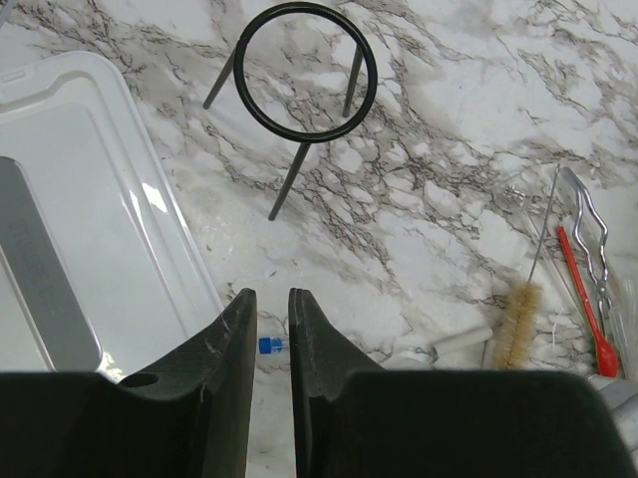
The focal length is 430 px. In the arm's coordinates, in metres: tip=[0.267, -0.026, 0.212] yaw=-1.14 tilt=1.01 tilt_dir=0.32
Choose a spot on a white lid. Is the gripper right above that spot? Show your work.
White lid: pixel (39, 274)
Where the gripper would land: (240, 299)
Error right in the image ≈ -0.144 m
Error up in the image ≈ 0.018 m
Image right, in the arm's axes = (cos(yaw), sin(yaw)) = (cos(-1.14), sin(-1.14)) = (0.418, -0.909)
Image up, in the arm's axes = (-sin(yaw), cos(yaw)) = (0.909, 0.418)
Move = error right × image right + error up × image up = -0.144 × (0.418, -0.909) + 0.018 × (0.909, 0.418) = (-0.044, 0.138) m
New position = tip + move = (0.267, -0.026) + (-0.044, 0.138) = (0.223, 0.112) m
Length of the move = √((-0.044)² + 0.138²) = 0.145 m
Lined up (within 0.02 m)? 0.145 ≥ 0.02, so no
